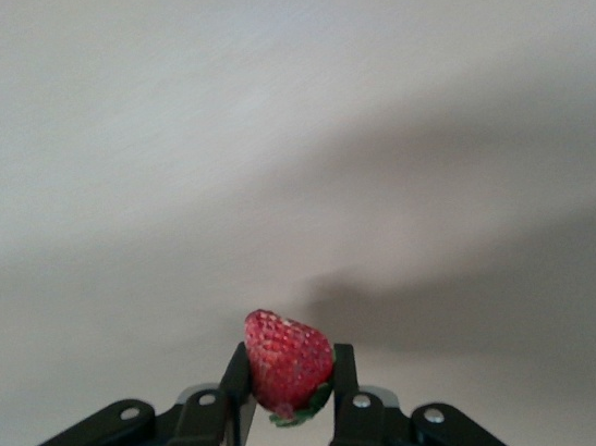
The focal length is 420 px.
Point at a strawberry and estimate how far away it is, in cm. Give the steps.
Location: (290, 354)
Edges: (289, 320), (289, 425)
Span in pixels = 425 - 320 = 105 px
Actual span ≈ 3.2 cm
Depth = focal length × actual span / span in pixels = 420 × 3.2 / 105 = 12.8 cm
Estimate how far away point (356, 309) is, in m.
0.19
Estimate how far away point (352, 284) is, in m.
0.18
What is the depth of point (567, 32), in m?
0.15
